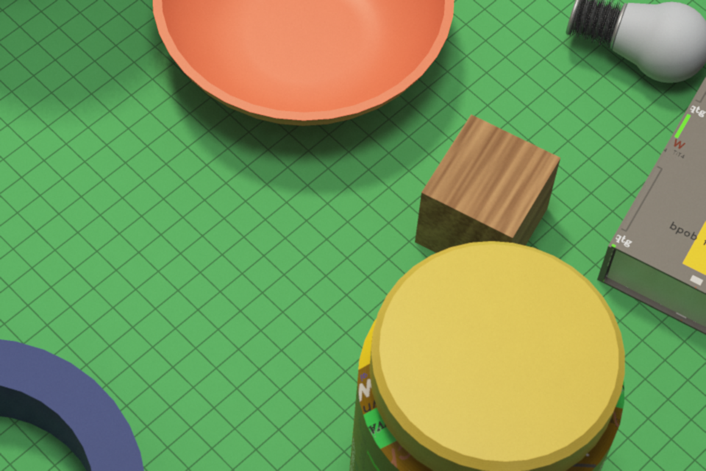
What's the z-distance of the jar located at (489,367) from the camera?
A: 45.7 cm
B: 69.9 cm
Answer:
A
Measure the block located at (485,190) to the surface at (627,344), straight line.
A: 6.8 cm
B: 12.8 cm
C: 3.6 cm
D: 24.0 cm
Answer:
A
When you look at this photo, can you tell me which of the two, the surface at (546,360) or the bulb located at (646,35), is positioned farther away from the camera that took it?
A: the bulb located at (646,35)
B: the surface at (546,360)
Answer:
A
